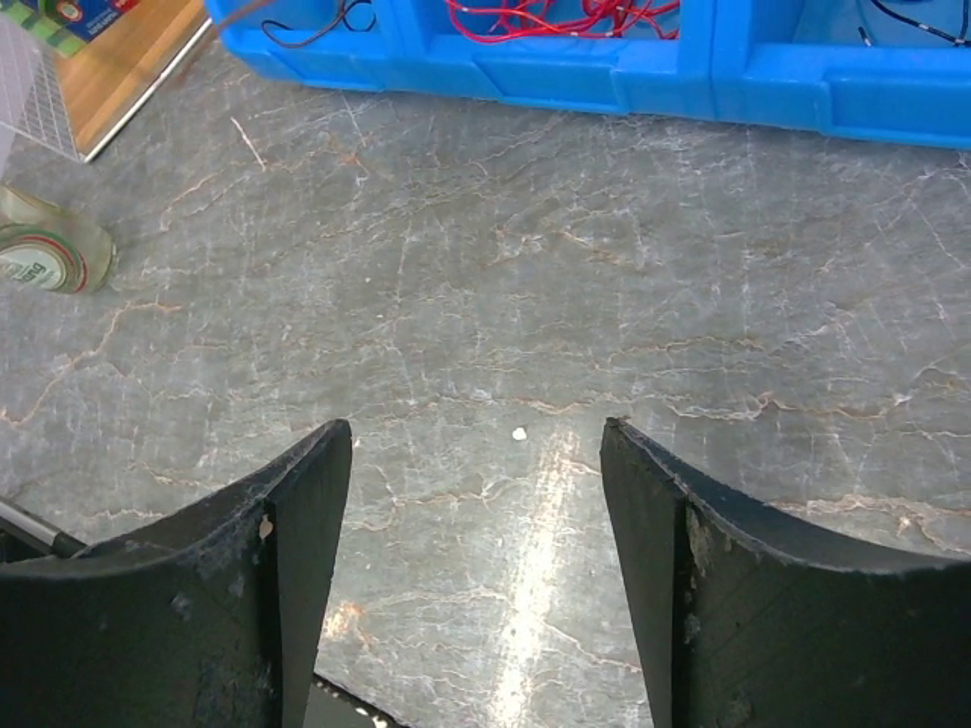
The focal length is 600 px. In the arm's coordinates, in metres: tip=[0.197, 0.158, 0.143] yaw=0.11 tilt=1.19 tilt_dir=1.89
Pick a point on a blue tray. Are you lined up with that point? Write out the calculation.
Blue tray: at (791, 64)
Going straight down, the gripper lands at: (614, 471)
Gap right in the picture: about 0.089 m
Gap up in the picture: about 0.135 m
Picture right, in the arm's axes = (cos(yaw), sin(yaw)) = (cos(0.11), sin(0.11)) = (0.994, 0.110)
Picture up, in the arm's axes = (-sin(yaw), cos(yaw)) = (-0.110, 0.994)
Move = gap right * picture right + gap up * picture up = 0.089 * (0.994, 0.110) + 0.135 * (-0.110, 0.994) = (0.074, 0.144) m
New position = tip + move = (0.197, 0.158) + (0.074, 0.144) = (0.271, 0.302) m
Length of the move = sqrt(0.074^2 + 0.144^2) = 0.162 m
Lined up (within 0.02 m)? 0.162 >= 0.02, so no
